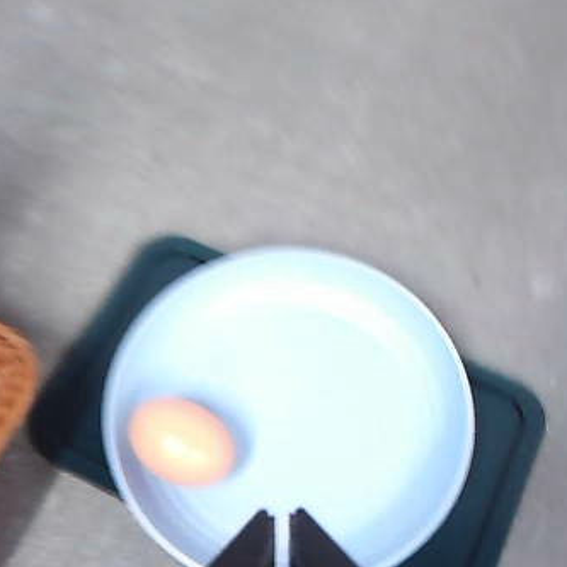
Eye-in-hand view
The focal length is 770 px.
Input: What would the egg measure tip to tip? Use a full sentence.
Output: End to end, the egg spans about 59 millimetres.
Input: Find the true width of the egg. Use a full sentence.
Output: Side to side, the width of the egg is about 42 millimetres.
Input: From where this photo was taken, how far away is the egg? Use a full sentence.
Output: Looking through the camera, the egg is about 395 millimetres away.
